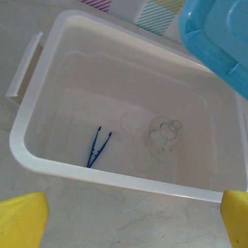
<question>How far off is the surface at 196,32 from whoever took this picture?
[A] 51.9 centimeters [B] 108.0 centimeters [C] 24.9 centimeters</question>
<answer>C</answer>
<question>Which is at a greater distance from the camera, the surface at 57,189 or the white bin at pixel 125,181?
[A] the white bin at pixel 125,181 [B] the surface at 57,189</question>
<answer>B</answer>
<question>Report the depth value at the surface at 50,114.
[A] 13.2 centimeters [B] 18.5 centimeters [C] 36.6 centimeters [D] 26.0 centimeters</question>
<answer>C</answer>
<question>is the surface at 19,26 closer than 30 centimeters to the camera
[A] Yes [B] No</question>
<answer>B</answer>
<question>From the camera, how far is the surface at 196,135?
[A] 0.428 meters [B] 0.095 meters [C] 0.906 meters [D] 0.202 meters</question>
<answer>A</answer>
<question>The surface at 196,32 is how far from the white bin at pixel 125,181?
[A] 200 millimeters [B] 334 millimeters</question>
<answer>A</answer>
